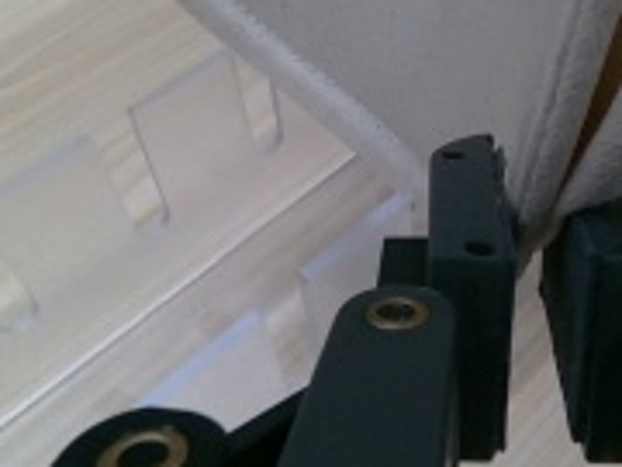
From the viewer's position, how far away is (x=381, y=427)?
0.061 meters

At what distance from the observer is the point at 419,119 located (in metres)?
0.153

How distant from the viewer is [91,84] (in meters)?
0.292

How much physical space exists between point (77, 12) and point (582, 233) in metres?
0.276

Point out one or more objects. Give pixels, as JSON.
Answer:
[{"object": "clear plastic rack", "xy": [32, 323]}]

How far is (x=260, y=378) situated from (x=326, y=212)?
0.283 ft

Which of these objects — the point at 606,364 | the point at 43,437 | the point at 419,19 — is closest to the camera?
the point at 606,364

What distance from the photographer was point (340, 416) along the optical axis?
6.3cm

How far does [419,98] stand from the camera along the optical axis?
0.495 feet

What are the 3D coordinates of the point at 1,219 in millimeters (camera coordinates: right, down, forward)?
(-65, -3, 181)

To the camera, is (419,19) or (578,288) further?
(419,19)

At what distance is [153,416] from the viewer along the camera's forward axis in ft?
0.225

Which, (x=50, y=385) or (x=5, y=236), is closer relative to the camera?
(x=5, y=236)

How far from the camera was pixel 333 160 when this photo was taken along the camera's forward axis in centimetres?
24.9

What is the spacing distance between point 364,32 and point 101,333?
0.118 m

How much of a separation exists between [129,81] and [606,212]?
0.231m

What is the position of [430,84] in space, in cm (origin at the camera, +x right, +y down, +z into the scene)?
(2.4, -2.9, 14.7)

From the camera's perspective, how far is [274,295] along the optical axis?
0.743 ft
